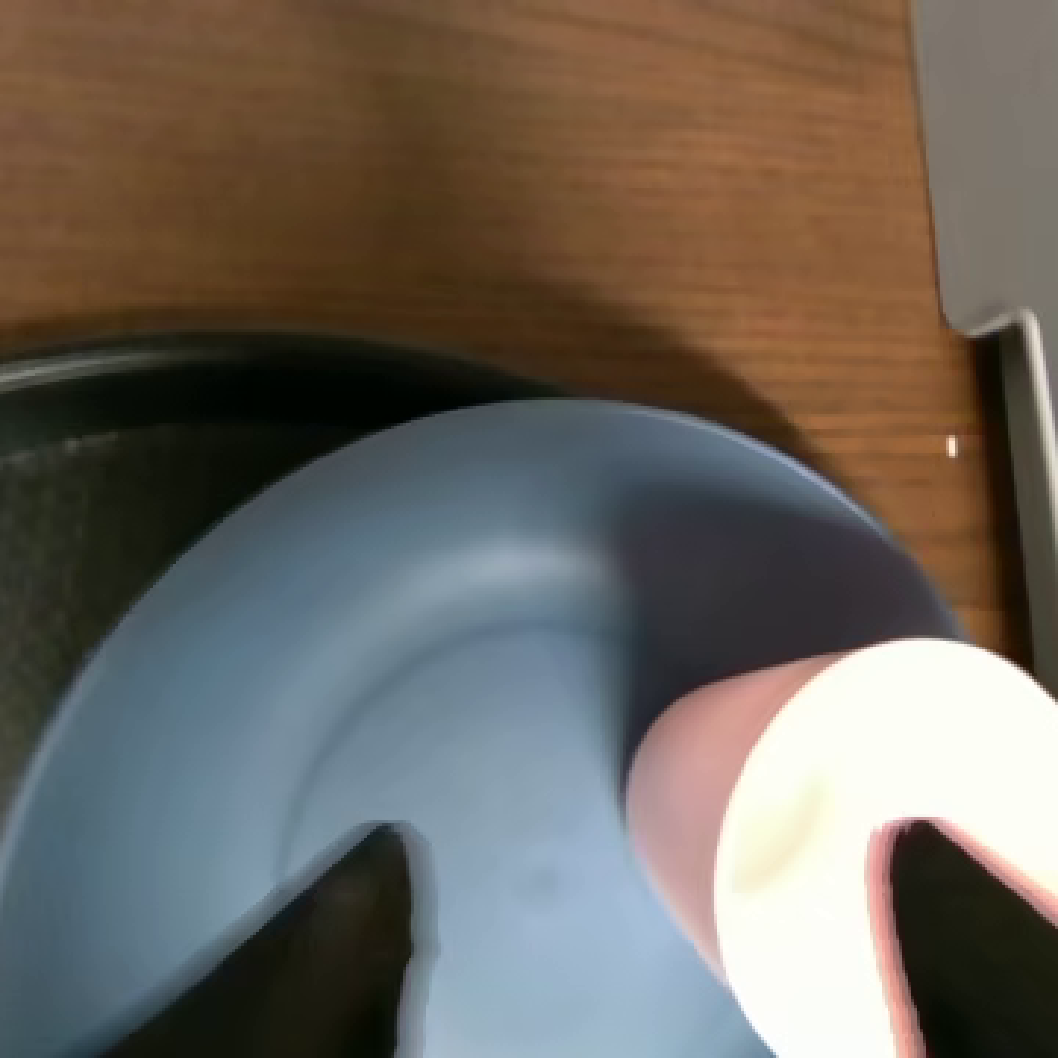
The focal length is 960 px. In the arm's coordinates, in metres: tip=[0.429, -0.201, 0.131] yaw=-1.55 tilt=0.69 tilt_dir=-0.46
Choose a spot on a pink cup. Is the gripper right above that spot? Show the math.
Pink cup: pixel (833, 747)
Where the gripper would land: (441, 757)
Offset right in the image ≈ 0.050 m
Offset up in the image ≈ 0.008 m
Image right, in the arm's axes = (cos(yaw), sin(yaw)) = (cos(-1.55), sin(-1.55)) = (0.021, -1.000)
Image up, in the arm's axes = (-sin(yaw), cos(yaw)) = (1.000, 0.021)
Move = offset right × image right + offset up × image up = 0.050 × (0.021, -1.000) + 0.008 × (1.000, 0.021) = (0.009, -0.050) m
Target = tip + move = (0.429, -0.201) + (0.009, -0.050) = (0.438, -0.251) m
Distance to move = √(0.009² + (-0.050)²) = 0.051 m
Lined up (within 0.02 m)? 0.051 ≥ 0.02, so no
